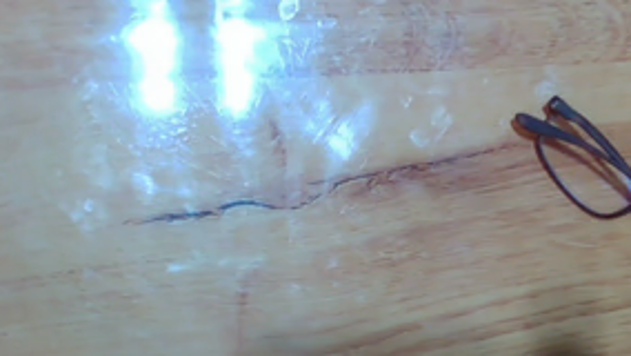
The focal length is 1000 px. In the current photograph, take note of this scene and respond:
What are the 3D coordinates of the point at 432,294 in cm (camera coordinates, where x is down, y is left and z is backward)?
(5.0, -5.0, -43.1)

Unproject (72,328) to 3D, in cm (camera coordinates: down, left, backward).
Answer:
(6.4, 10.4, -42.0)

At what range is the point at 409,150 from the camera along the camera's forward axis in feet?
1.416

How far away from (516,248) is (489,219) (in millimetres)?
17

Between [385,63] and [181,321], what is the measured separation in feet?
0.459

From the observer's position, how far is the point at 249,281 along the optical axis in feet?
1.398

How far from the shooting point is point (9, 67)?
42.0 cm

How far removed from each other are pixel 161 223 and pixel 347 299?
0.282ft

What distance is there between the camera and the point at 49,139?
42.1 centimetres

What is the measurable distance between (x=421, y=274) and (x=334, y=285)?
3.7 cm

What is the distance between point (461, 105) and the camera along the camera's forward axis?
43.3 cm

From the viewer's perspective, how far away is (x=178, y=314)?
1.390ft

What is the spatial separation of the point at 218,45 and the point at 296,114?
0.044 m

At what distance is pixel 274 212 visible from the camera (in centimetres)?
42.7

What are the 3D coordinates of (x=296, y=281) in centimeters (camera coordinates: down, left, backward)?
(4.4, 0.8, -42.7)

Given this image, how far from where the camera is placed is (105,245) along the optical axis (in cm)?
42.2

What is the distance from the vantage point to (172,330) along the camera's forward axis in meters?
0.423

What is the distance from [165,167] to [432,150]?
11.4cm
